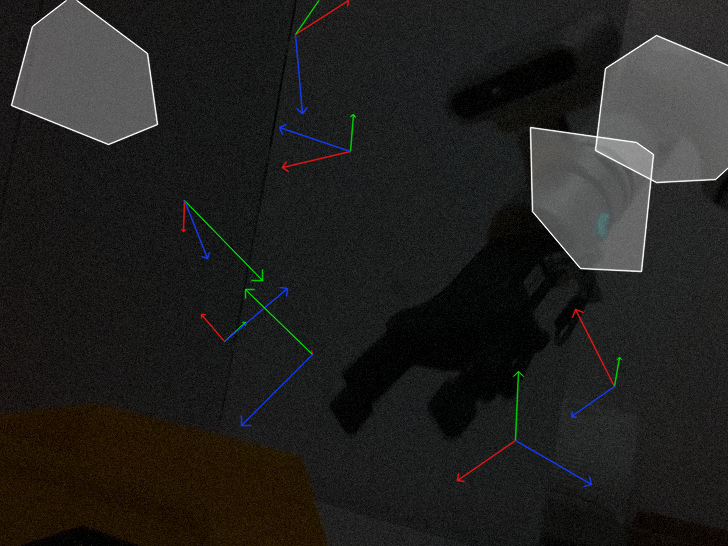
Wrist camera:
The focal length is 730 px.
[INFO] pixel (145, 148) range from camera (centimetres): 68.5
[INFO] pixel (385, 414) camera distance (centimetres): 86.4
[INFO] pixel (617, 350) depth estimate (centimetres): 252.7
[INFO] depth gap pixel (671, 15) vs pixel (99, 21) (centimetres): 172.9
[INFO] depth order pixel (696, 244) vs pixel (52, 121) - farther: pixel (696, 244)
